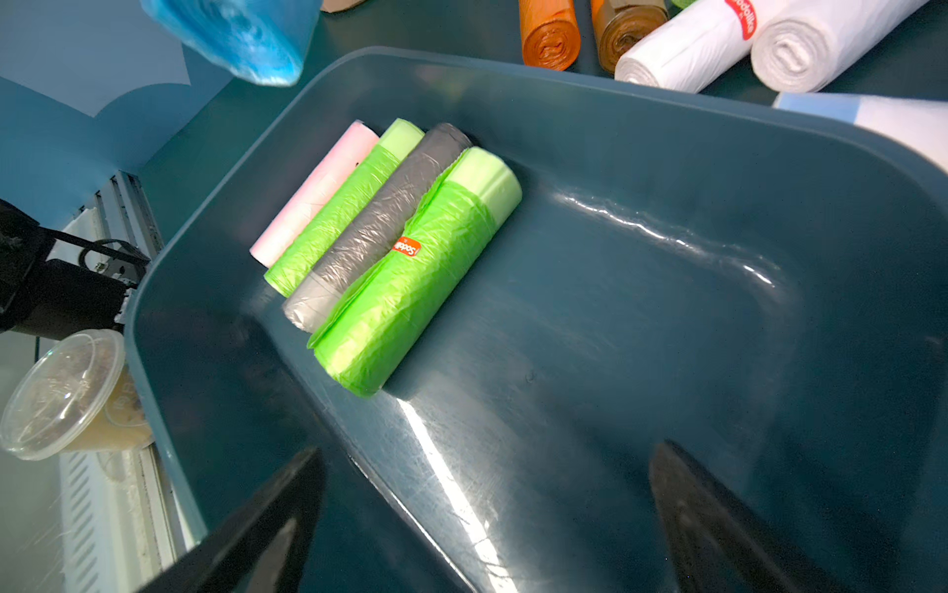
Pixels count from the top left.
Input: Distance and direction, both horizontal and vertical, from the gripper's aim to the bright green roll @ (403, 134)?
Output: Roughly 6.0 centimetres left and 6.9 centimetres up.
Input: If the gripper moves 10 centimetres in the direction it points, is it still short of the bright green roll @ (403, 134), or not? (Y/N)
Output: Y
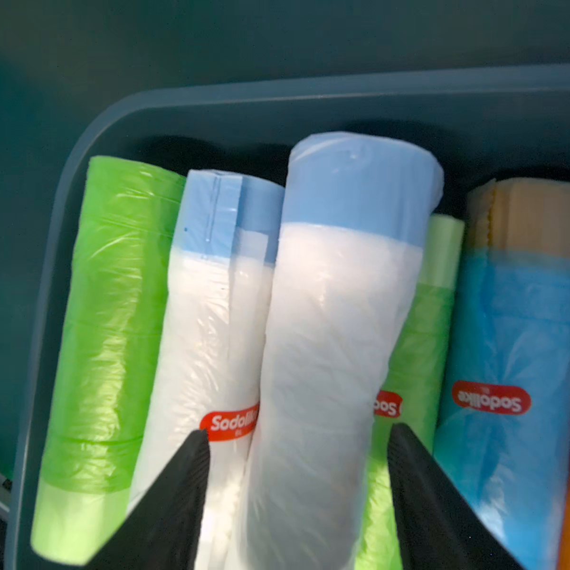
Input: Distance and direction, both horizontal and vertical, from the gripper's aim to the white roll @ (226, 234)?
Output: Roughly 2.5 centimetres left and 4.9 centimetres up.
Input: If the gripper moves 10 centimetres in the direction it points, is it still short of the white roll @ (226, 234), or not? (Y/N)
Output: N
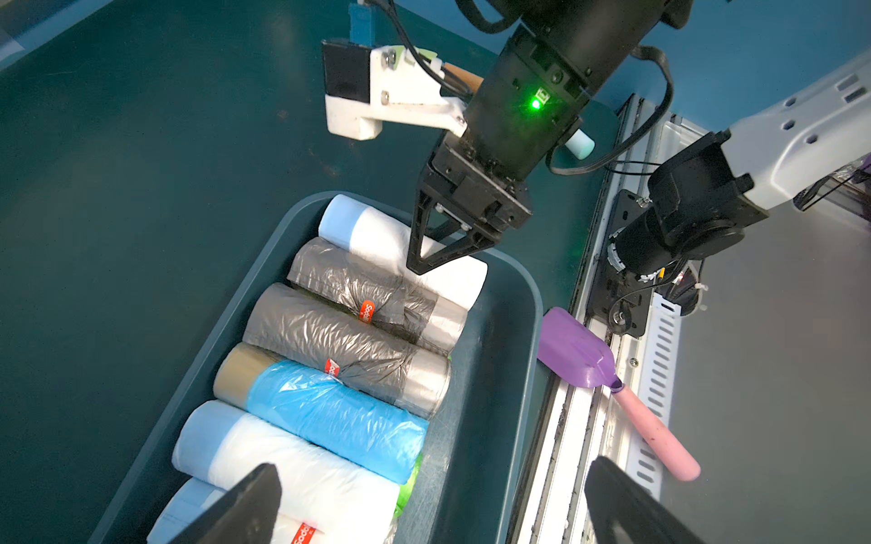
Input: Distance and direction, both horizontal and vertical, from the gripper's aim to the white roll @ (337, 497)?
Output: Roughly 6.0 centimetres left and 11.3 centimetres down.
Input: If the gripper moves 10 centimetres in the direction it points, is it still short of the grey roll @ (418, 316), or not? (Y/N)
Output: Y
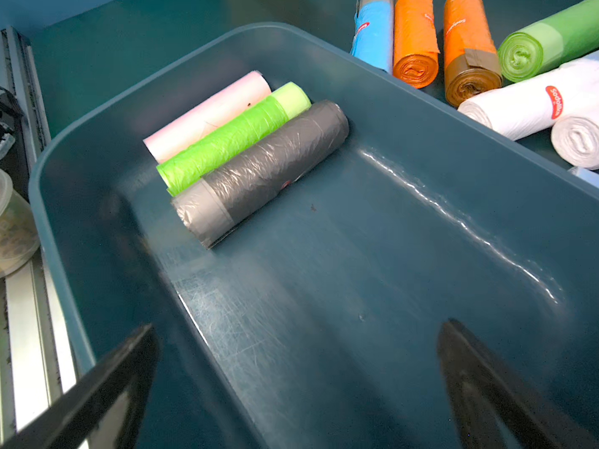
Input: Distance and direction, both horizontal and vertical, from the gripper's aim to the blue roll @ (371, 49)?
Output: Roughly 8.6 centimetres right and 7.2 centimetres up.
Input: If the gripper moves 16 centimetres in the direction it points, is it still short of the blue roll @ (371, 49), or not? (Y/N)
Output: Y
